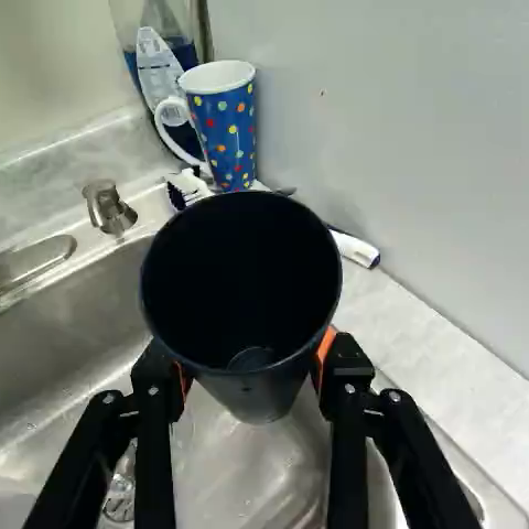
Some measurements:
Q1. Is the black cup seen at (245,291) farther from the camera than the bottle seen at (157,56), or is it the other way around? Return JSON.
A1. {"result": "bottle"}

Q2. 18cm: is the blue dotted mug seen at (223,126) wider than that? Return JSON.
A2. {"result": false}

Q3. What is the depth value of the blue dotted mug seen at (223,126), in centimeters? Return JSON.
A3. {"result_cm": 30.9}

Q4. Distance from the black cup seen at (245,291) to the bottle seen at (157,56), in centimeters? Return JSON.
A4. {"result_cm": 32.1}

